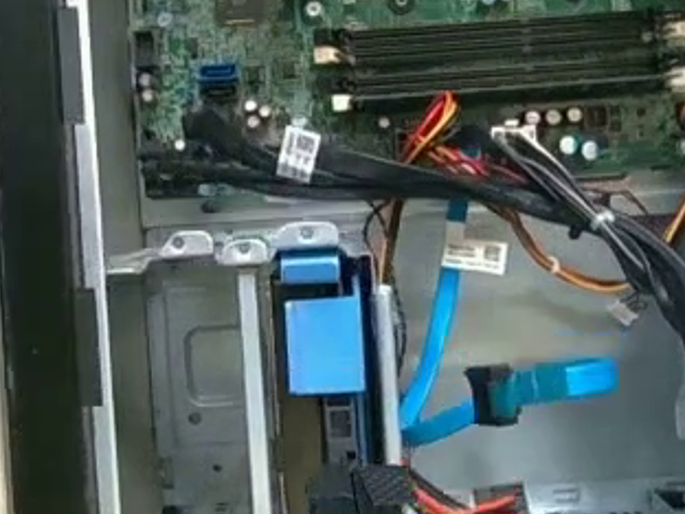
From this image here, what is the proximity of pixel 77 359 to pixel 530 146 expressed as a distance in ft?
0.637

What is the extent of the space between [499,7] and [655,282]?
0.140 m

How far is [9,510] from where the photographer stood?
23.8 centimetres

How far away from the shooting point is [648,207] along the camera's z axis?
0.392 m

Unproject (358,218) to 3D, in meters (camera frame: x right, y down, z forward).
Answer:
(0.007, -0.017, 0.376)

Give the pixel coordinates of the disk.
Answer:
(321,337)

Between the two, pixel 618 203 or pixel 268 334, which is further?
pixel 618 203

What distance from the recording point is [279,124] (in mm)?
381

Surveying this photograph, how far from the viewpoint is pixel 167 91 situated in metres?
0.379

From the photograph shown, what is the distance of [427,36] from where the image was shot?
0.373 m

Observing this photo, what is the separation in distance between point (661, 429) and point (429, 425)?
0.521 feet

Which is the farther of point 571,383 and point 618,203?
point 618,203

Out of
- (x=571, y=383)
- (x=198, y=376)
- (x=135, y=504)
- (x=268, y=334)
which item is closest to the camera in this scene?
(x=571, y=383)

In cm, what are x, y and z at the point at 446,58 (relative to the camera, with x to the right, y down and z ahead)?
(4.5, -8.6, 37.3)

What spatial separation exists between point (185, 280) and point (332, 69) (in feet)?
0.384

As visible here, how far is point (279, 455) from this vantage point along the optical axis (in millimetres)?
254

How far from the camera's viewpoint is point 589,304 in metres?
0.406

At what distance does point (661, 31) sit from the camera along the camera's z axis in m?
0.366
